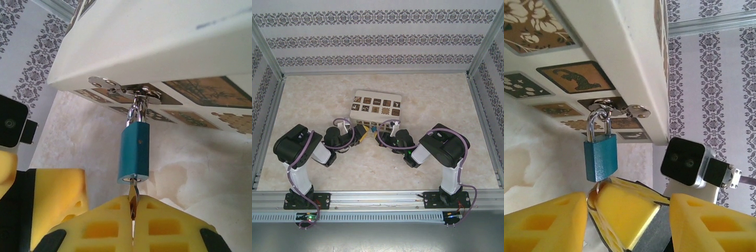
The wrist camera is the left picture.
1. How far off is the metal hasp located at column 119, row 88 from whoever took this picture, in centimetres? A rough figure will do.
11 centimetres
2. How far off is the small teal padlock located at column 134, row 152 from whoever took this picture, in centimetres? A rough figure will do.
9 centimetres
3. How far off is the key located at column 133, row 194 from whoever took this picture, in centimetres? A rough figure will do.
9 centimetres
